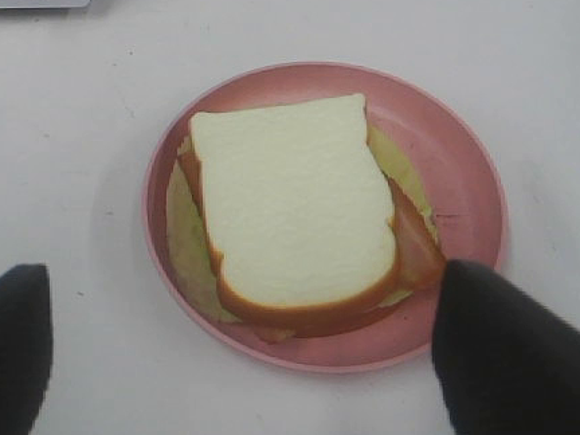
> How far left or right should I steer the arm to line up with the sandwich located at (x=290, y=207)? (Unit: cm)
Something like 2.9 cm to the right.
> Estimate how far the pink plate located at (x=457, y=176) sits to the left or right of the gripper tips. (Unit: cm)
Roughly 13.5 cm to the right.
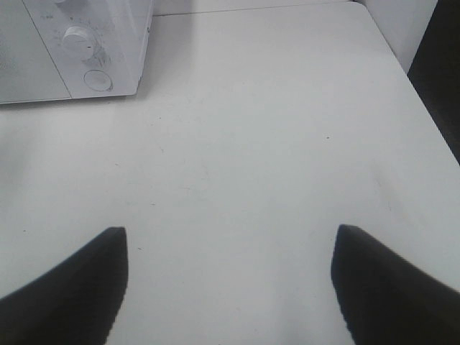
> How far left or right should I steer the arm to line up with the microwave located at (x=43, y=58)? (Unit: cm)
Something like 23.0 cm to the left.
